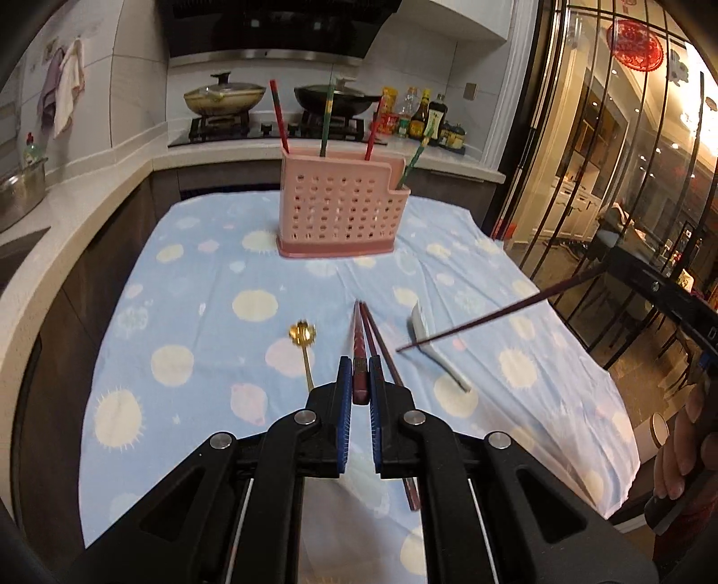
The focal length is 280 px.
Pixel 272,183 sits 0.765 metres from the camera.
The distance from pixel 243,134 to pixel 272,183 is 0.236 metres.
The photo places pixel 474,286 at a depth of 0.416 metres.
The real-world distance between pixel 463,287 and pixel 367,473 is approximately 0.308 metres.
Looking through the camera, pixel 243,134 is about 0.763 metres away.
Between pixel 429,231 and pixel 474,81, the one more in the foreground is pixel 429,231.
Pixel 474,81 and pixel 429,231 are 1.128 metres apart.
